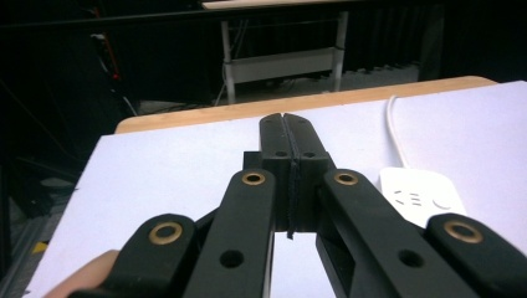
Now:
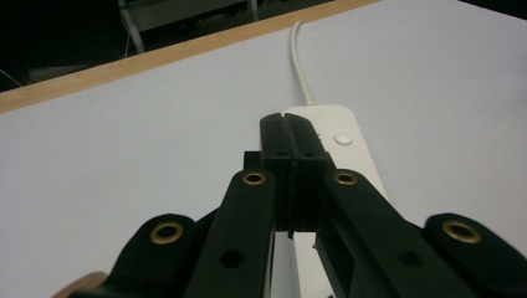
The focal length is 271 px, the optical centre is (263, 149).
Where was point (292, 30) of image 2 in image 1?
[388, 102]
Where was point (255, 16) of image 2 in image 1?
[337, 84]
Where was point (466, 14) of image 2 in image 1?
out of view
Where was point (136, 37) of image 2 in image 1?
[230, 87]
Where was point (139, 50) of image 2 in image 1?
[230, 97]
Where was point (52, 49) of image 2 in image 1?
[164, 87]
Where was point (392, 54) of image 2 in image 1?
[490, 137]
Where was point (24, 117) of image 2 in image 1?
[166, 135]
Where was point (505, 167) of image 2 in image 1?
out of view
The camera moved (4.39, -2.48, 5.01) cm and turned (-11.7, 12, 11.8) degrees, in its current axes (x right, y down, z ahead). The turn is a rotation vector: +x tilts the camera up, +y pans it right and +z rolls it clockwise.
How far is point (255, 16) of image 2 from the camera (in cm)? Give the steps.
Same point in image 1: (337, 84)
Lens distortion: small
Corrected for the turn = (337, 84) rotated by (11.7, -12, -11.8) degrees = (261, 16)
Shift in x = 261 - 255 = 6 px, too small to triangulate
Depth by eye ≈ 188.0 cm
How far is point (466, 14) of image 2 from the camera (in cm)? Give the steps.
Same point in image 1: out of view, so can't triangulate
Depth by eye ≈ 46.1 cm
